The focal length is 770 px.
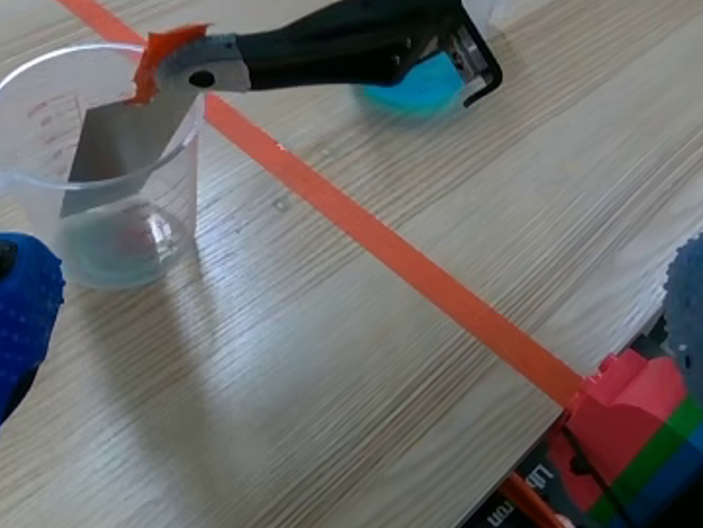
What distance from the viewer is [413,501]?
0.32 meters

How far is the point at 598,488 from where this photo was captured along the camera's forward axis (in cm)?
34.7

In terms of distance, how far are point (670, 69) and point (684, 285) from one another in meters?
0.47

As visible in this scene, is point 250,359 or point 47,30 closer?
point 250,359

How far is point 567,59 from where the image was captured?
52.8cm

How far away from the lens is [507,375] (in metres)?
0.36

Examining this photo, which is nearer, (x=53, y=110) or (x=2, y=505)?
(x=2, y=505)

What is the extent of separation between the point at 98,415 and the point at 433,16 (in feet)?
0.72

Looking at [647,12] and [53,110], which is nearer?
[53,110]

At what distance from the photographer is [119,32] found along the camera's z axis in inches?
19.74

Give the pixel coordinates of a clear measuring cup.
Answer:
(145, 230)

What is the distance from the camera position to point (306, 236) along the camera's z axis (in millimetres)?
402

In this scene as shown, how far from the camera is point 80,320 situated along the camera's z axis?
35.6 cm

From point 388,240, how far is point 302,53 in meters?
0.19

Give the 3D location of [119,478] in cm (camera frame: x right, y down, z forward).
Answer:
(-9.5, 8.8, 31.1)

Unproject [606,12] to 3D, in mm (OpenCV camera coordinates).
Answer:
(188, -186, 570)

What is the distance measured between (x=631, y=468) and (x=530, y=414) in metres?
0.05

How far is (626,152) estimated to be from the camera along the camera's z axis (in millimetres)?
470

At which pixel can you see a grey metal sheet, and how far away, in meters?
(113,143), 0.294 meters
